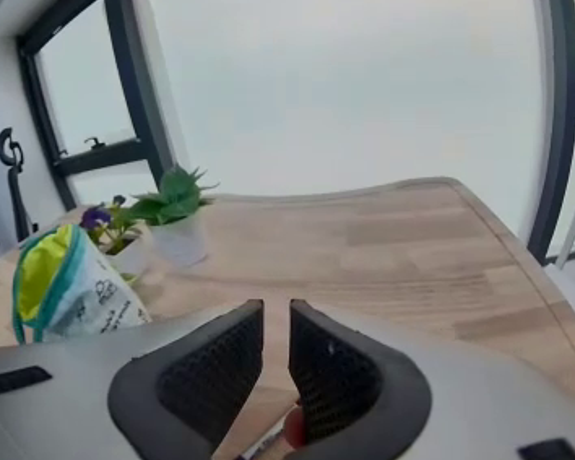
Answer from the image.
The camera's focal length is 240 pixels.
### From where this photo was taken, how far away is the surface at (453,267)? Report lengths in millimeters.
~313 mm

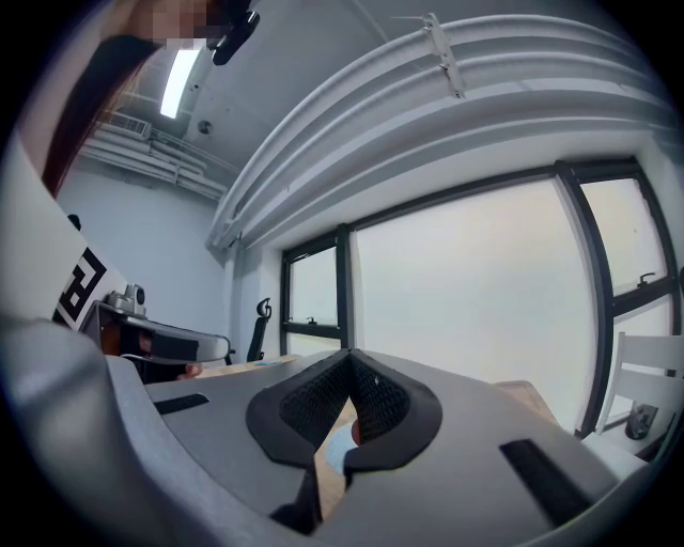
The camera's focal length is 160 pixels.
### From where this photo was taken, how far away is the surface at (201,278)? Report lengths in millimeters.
~1898 mm

